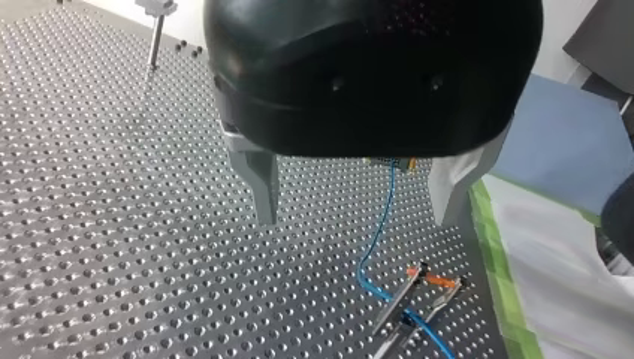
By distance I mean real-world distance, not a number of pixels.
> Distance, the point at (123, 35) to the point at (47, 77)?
approx. 22.2 centimeters
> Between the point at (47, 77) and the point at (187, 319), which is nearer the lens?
the point at (187, 319)
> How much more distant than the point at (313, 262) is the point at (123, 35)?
approx. 27.8 centimeters
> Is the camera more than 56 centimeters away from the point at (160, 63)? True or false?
true
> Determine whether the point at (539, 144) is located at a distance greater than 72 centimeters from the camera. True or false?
true
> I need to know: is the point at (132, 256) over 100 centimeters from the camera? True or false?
false
